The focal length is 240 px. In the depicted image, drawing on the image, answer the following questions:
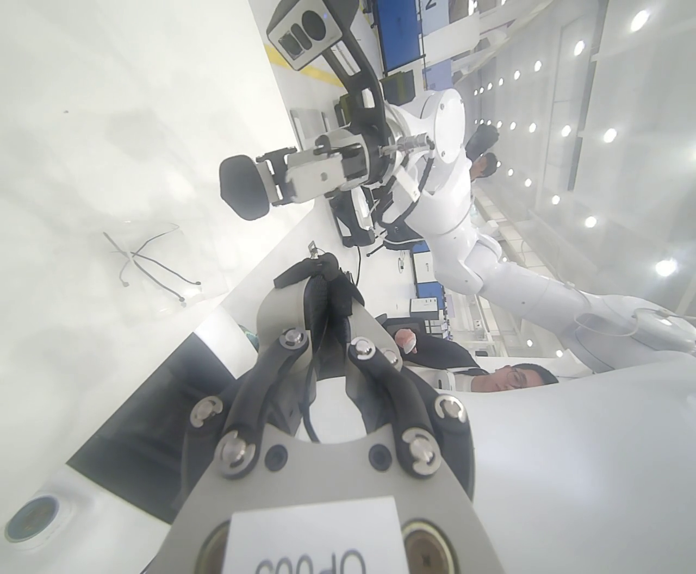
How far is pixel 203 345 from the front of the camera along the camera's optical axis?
65.3 centimetres

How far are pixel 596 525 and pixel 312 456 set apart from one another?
0.34 metres

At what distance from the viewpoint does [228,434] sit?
63 millimetres

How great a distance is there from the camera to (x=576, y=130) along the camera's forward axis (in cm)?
412.7

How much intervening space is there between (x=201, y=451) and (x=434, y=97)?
1.132 feet

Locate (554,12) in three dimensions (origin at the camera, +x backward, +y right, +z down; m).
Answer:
(-4.186, 3.794, -4.704)

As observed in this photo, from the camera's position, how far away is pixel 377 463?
60mm

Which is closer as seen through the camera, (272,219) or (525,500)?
(525,500)

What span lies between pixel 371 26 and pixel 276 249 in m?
5.35

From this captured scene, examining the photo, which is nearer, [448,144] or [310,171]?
[310,171]

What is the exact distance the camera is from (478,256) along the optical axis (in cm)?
48.7

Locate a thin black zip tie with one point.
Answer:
(148, 274)

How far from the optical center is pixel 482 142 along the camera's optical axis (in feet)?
6.56

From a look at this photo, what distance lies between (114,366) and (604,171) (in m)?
5.96

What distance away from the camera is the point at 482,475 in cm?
27.0

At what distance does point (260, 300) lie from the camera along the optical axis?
54.31 inches

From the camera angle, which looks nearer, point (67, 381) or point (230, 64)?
point (67, 381)

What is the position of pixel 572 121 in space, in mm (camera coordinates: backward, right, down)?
(-4153, 4078, -2801)
